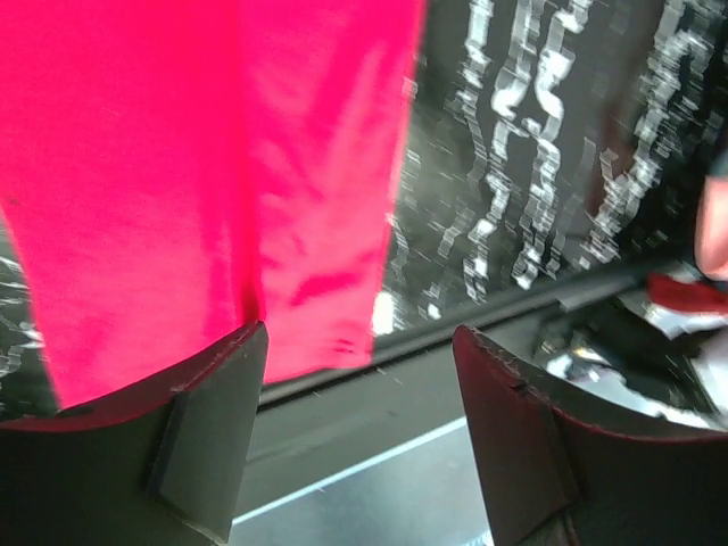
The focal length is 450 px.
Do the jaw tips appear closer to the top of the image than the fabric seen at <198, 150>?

No.

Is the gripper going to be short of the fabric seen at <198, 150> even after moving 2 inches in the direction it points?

yes

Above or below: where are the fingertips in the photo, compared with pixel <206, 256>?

The fingertips appear below pixel <206, 256> in the photo.

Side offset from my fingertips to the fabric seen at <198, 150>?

Best guess: 3.4 inches left.

